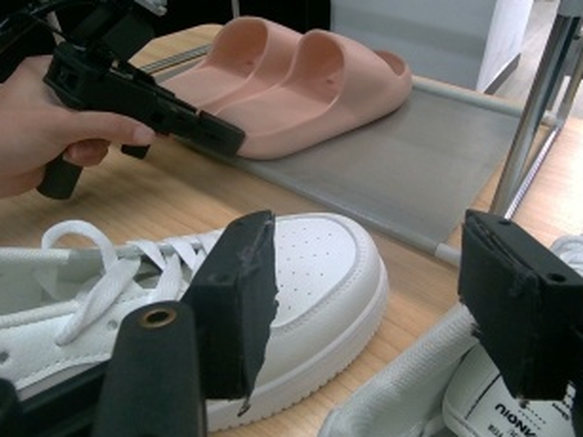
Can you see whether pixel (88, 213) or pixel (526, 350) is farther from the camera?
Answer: pixel (88, 213)
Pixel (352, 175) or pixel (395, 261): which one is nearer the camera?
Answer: pixel (395, 261)
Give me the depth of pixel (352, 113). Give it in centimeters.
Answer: 40.2
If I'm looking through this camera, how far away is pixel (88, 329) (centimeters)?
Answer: 14.8
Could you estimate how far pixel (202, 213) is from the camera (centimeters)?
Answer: 33.5
